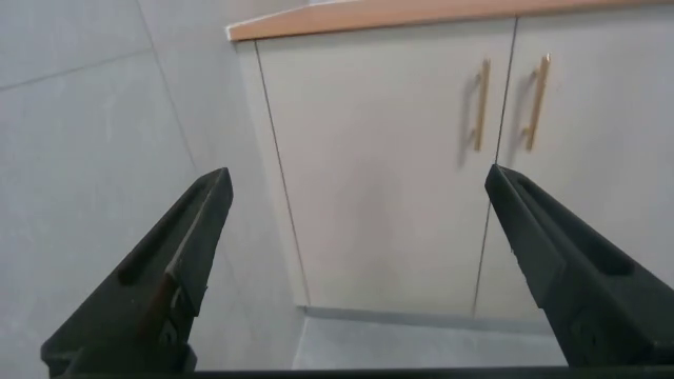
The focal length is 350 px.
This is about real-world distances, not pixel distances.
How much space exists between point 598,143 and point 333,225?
498 millimetres

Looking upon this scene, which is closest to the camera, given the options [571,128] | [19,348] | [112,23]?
[19,348]

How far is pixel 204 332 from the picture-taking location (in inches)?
19.33

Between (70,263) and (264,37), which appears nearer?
(70,263)

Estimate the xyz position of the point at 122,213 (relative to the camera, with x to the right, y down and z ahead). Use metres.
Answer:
(-0.212, 0.018, 0.343)

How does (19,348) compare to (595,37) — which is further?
(595,37)

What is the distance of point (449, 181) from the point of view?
2.110 feet

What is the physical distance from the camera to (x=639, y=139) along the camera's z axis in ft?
1.829

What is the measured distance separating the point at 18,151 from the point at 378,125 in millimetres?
478

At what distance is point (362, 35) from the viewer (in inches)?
20.85

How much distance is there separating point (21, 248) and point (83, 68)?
159 mm

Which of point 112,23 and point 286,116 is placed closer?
point 112,23

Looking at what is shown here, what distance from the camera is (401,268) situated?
0.772m

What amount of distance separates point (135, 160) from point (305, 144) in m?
0.326

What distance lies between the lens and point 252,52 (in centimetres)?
56.8

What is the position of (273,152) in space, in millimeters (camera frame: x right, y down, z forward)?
(-116, -81, 655)

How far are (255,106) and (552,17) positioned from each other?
1.573ft

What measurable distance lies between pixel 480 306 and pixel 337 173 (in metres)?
0.478

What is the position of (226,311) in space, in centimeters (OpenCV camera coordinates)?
(-17.1, 18.6, 54.9)

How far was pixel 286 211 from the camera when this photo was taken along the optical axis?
0.723m

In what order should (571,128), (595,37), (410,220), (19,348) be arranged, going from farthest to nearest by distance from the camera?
(410,220), (571,128), (595,37), (19,348)

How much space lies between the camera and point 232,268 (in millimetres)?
568

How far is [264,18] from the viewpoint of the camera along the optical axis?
0.607 meters
